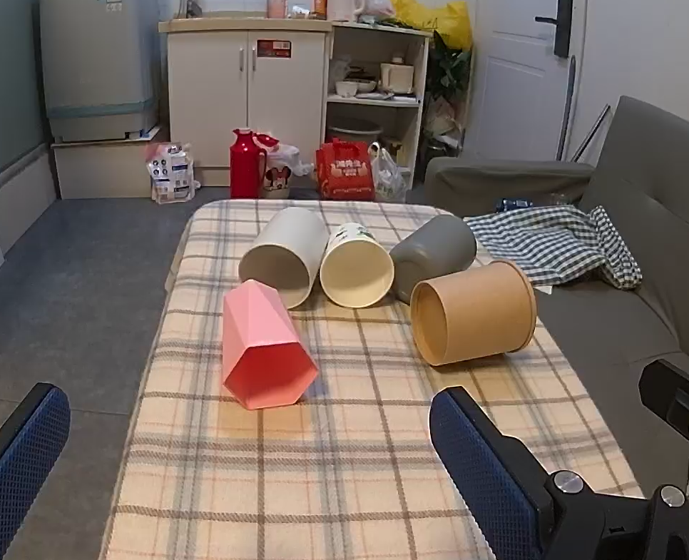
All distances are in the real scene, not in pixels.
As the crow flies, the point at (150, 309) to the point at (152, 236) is 0.5 m.
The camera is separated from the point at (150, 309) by 1.2 m.
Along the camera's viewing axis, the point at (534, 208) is 1.1 m out.
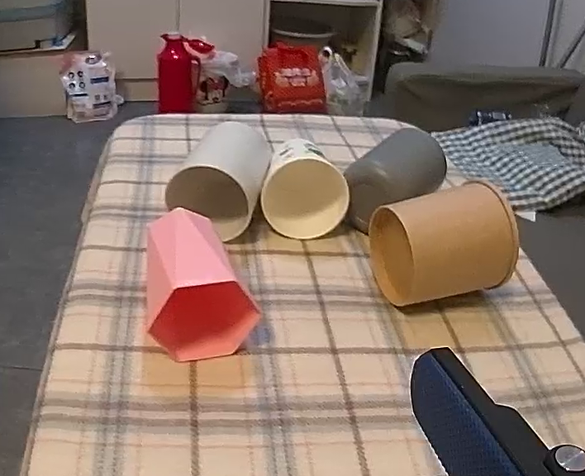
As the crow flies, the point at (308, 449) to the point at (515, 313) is 0.2 m.
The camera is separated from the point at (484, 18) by 1.7 m.
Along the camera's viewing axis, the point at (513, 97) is 1.2 m out.
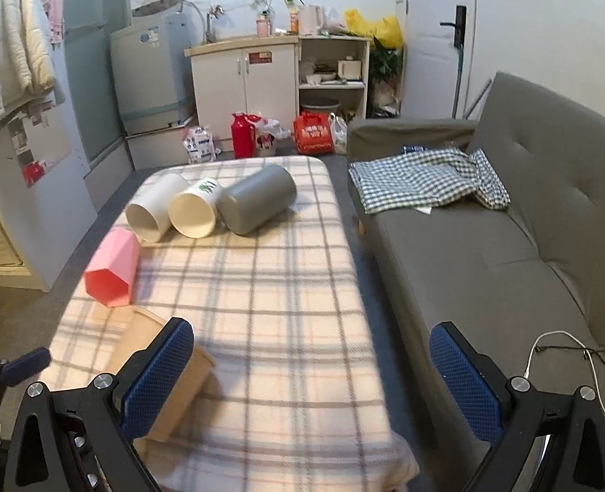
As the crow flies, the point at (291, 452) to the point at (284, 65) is 1.9 m.
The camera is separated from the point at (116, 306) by 0.3 m.
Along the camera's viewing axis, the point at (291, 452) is 0.2 m out.
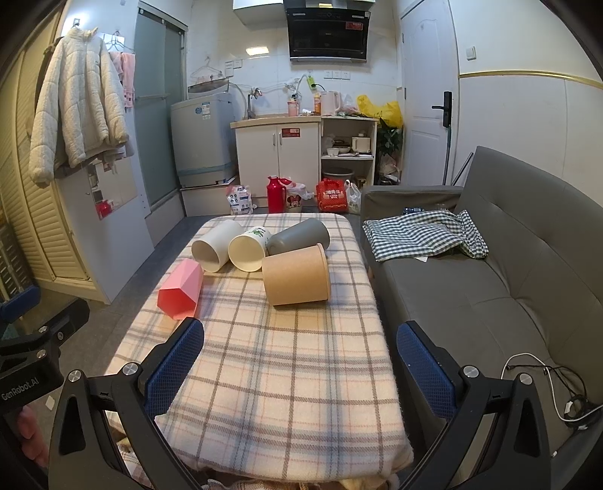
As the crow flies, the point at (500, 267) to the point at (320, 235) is 0.8 m.
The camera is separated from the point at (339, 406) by 0.2 m.
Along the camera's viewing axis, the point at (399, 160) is 2.0 m out.
